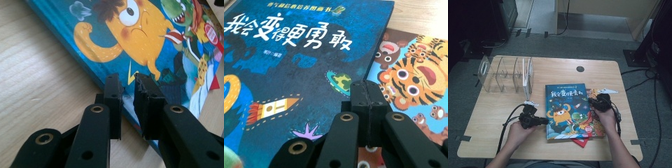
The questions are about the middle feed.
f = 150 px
- depth of pixel (241, 160): 9.0 centimetres.
- the tiger book @ (434, 92) range from camera: 10.1 centimetres.
- closer: pixel (381, 19) or pixel (236, 150): Pixel (236, 150).
- which farther pixel (269, 105) vs pixel (366, 101): Pixel (269, 105).
- Euclidean the tiger book @ (434, 92)–pixel (301, 16): 15.4 centimetres.
- pixel (289, 98) or pixel (301, 16) in front: Pixel (289, 98).
